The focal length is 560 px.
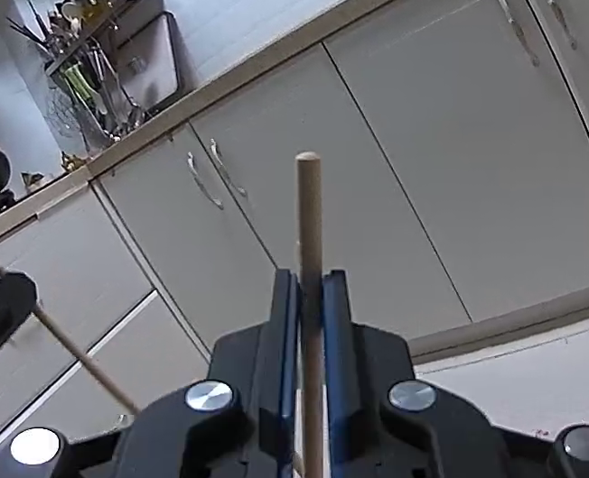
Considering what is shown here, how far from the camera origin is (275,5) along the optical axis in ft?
5.08

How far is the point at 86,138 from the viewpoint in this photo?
186.2cm

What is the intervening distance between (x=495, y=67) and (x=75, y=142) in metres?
1.53

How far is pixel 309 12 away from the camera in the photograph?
4.977ft

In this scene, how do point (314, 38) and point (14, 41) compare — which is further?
point (14, 41)

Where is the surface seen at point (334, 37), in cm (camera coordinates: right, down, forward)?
(7.4, -37.2, 97.9)

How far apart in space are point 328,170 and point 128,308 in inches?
25.66

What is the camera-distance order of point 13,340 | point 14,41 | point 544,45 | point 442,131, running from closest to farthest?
point 544,45
point 442,131
point 13,340
point 14,41

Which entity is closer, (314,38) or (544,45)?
(544,45)

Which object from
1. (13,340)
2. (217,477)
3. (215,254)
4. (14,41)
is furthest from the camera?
(14,41)

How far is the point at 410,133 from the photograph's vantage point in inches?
39.88

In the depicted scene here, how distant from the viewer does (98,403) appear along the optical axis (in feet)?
4.04

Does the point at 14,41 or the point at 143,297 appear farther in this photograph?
the point at 14,41

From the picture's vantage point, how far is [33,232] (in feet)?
3.99

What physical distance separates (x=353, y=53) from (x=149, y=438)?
989 millimetres

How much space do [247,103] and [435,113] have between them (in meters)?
0.39

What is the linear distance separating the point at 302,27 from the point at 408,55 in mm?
212

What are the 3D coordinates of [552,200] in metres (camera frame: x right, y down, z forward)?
(0.483, -0.060, 0.964)

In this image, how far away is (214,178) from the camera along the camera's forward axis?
1.24 metres

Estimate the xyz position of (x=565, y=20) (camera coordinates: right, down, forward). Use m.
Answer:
(0.450, -0.348, 0.784)

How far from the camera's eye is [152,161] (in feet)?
4.24

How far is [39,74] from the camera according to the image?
1838 mm

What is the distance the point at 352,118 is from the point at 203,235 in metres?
0.50
